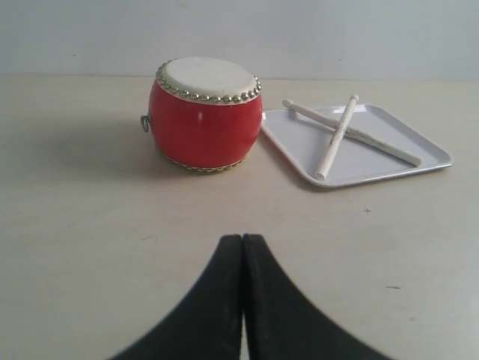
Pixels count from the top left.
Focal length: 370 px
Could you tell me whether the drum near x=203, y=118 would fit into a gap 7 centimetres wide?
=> No
